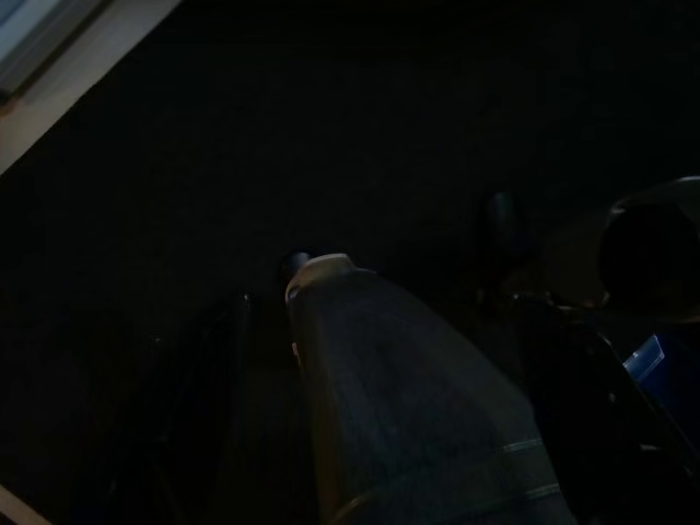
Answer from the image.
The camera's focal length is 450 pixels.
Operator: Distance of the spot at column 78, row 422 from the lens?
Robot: 611 millimeters.
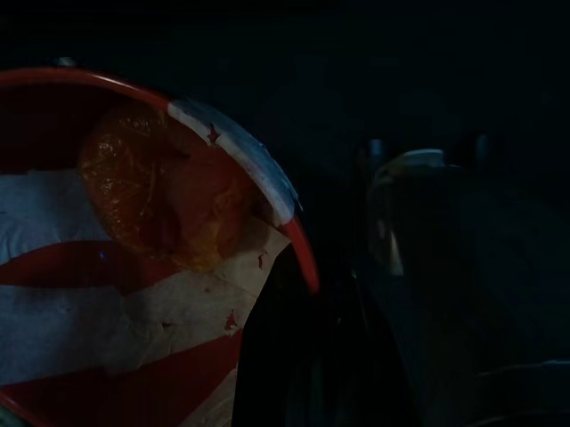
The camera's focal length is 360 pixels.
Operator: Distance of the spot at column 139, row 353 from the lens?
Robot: 148 millimeters.
